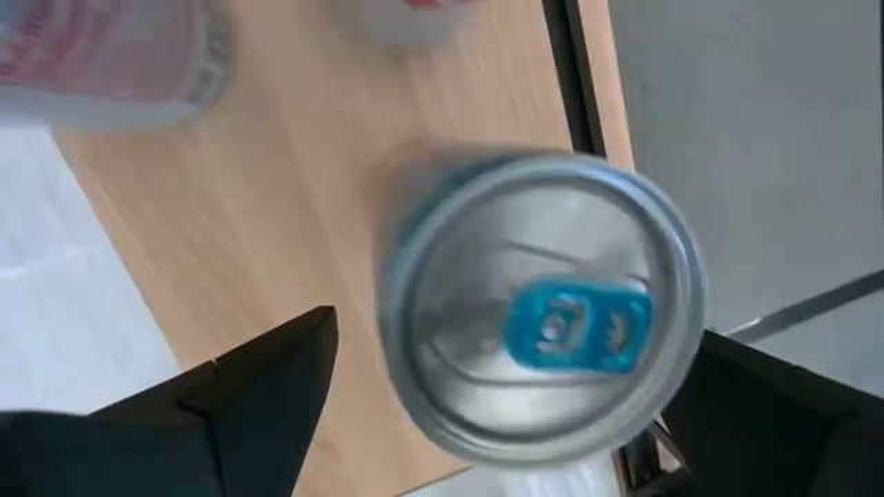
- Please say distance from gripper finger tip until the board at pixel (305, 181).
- 0.156m.
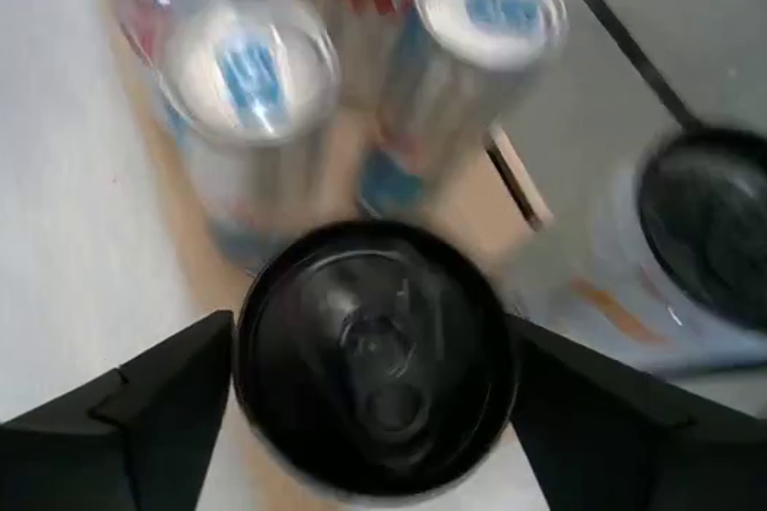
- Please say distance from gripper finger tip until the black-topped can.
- 0.018m.
